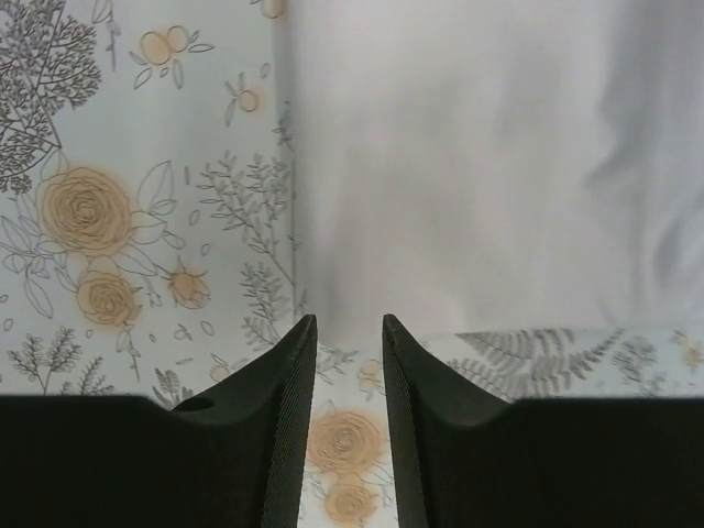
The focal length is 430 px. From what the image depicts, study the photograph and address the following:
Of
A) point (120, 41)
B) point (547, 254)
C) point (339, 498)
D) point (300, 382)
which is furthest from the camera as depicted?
point (339, 498)

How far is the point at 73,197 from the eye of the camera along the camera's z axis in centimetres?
19.1

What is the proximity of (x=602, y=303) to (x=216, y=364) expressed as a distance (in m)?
0.20

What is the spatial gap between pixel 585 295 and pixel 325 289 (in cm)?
13.5

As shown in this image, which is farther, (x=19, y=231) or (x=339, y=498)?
(x=339, y=498)

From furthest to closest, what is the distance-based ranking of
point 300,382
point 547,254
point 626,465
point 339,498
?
point 339,498, point 547,254, point 300,382, point 626,465

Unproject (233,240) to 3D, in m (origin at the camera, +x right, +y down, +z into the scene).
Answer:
(-0.055, -0.013, 0.201)

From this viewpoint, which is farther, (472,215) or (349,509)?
(349,509)

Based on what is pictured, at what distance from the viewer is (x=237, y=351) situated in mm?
216

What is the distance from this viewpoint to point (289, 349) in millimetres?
109

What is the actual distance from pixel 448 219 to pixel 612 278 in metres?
0.09

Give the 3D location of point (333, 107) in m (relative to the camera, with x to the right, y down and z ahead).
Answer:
(-0.008, -0.071, 0.189)

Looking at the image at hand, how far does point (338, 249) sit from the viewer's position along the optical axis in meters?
0.21

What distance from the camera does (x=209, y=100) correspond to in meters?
0.18

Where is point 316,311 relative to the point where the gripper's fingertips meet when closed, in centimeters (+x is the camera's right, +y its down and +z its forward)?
(-1.6, 0.2, 6.5)

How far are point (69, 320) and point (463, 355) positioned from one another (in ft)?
0.64

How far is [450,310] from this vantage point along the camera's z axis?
219 millimetres

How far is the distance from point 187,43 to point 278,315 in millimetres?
126

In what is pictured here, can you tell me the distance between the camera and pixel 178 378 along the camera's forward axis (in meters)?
0.22

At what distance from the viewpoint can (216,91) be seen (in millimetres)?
184

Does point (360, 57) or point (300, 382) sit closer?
point (300, 382)

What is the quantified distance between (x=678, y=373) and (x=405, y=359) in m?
0.22

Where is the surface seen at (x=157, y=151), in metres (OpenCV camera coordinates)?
(-0.085, -0.052, 0.188)

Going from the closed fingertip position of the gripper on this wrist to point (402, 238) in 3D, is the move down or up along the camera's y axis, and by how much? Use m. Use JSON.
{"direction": "up", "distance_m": 0.034}

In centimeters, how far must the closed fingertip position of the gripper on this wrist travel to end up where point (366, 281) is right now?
6.4

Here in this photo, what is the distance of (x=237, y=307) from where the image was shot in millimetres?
210

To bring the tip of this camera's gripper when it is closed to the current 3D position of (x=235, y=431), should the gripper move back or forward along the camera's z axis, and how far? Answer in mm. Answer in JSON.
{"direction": "back", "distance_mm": 98}
